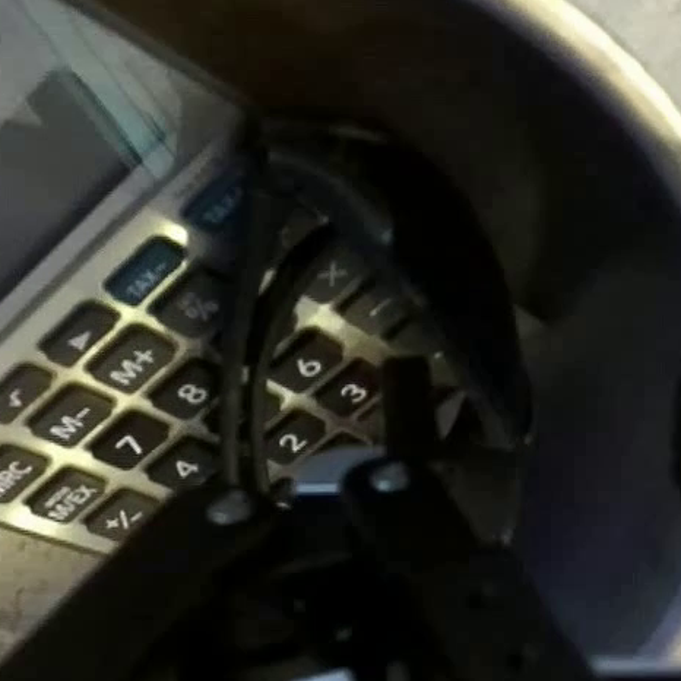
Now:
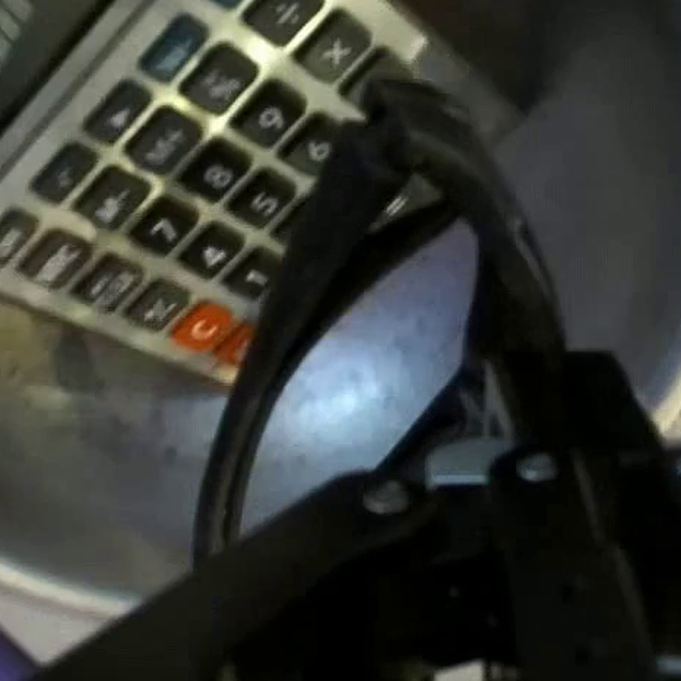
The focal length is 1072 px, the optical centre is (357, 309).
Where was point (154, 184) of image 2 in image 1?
[120, 400]
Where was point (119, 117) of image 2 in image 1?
[79, 339]
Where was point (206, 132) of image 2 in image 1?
[181, 350]
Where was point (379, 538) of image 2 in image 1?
on the gripper
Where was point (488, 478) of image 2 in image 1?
on the gripper
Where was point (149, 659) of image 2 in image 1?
on the gripper
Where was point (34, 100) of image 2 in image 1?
out of view
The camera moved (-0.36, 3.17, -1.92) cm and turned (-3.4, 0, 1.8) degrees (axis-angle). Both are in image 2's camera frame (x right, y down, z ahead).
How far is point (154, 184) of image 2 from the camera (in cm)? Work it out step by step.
In image 1: (120, 400)
Lens distortion: small
With the camera's turn undone = (120, 400) rotated by (3.4, 0, -1.8) degrees = (123, 344)
Disparity in y = 344 - 184 = 160 px
Pixels from centre = 344 - 309 = 35 px
Depth = (focal length * move down - pixels from centre * move ahead) / disparity = (1072 * 3.17 - 35 * (-1.92)) / 160 = (3398.24 - (-67.2)) / 160 = 3465.44 / 160 = 21.7 cm
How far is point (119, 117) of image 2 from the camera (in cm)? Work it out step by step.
In image 1: (79, 339)
Lens distortion: small
With the camera's turn undone = (79, 339) rotated by (3.4, 0, -1.8) degrees = (79, 284)
Disparity in y = 284 - 117 = 167 px
Pixels from centre = 284 - 309 = -25 px
Depth = (focal length * move down - pixels from centre * move ahead) / disparity = (1072 * 3.17 - (-25) * (-1.92)) / 167 = (3398.24 - 48) / 167 = 3350.24 / 167 = 20.1 cm
